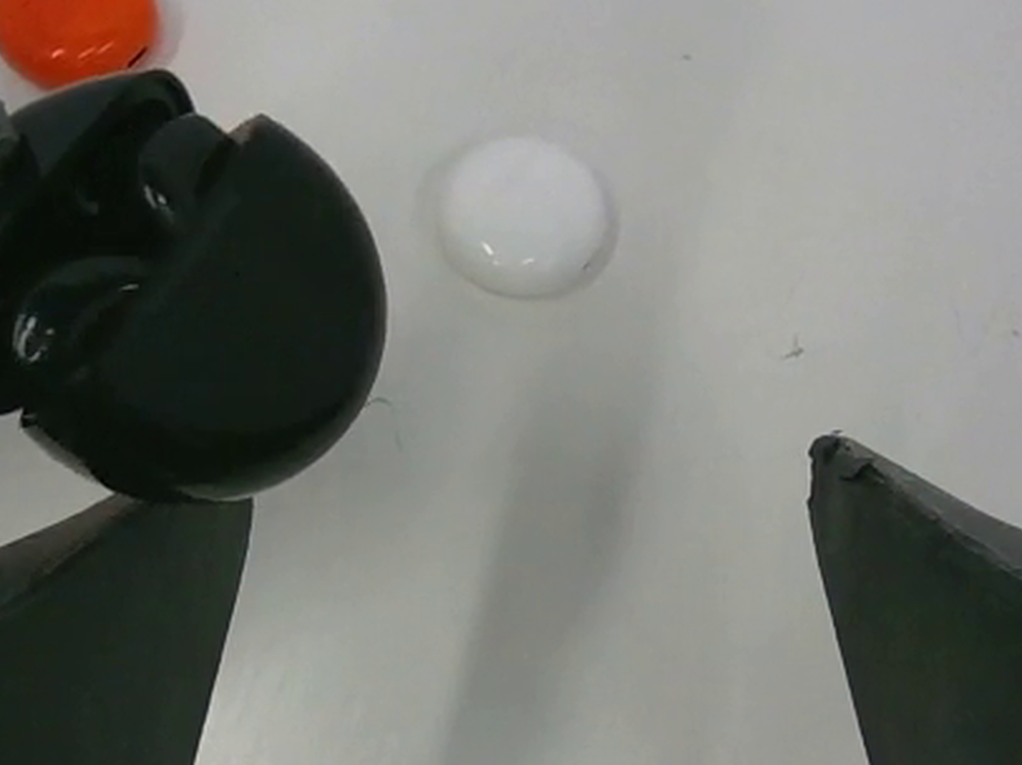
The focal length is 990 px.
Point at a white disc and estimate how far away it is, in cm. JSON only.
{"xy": [527, 215], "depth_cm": 28.0}
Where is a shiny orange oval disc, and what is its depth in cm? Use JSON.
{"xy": [74, 13], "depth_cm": 29.2}
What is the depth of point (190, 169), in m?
0.103
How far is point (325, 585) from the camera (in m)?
0.259
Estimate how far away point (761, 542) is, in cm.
27.3
